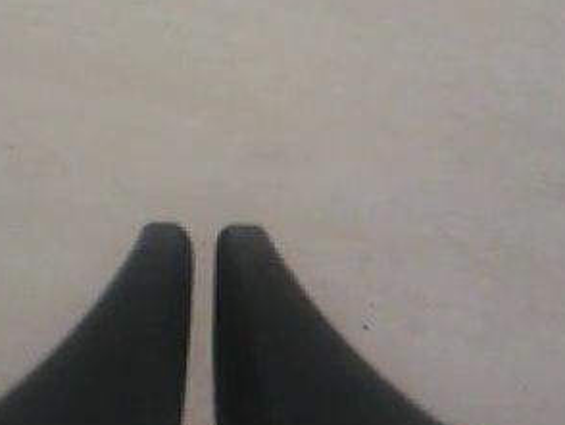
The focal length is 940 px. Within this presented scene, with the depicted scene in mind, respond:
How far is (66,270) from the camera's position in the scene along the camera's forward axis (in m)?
0.329

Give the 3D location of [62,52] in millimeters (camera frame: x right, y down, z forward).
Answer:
(-99, -71, 413)

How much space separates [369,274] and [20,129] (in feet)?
0.489

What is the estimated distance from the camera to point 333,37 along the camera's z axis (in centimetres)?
45.6

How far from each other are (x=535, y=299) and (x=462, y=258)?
2.8 centimetres

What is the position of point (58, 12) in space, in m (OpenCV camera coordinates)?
(-0.106, -0.094, 0.436)

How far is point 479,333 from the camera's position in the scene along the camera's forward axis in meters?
0.339

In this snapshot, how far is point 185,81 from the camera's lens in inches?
16.25

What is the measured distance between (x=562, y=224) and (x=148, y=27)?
0.201 m

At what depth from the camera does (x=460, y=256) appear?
36.3cm

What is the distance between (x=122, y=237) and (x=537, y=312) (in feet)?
0.490

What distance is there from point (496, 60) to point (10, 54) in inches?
9.08

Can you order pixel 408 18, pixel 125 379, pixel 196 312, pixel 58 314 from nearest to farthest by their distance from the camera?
pixel 125 379
pixel 196 312
pixel 58 314
pixel 408 18

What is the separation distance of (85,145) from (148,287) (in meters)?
0.286

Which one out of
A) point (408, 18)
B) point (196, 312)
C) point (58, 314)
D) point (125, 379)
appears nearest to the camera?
point (125, 379)

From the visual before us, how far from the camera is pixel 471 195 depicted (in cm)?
38.8

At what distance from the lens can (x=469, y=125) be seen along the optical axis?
421 millimetres

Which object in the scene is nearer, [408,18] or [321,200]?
[321,200]

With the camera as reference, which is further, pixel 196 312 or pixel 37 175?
pixel 37 175

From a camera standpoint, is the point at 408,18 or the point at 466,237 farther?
the point at 408,18

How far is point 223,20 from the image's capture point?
45.1cm

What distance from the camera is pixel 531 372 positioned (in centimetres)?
33.2

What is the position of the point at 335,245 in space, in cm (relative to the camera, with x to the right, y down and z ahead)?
(1.9, 1.2, 35.7)
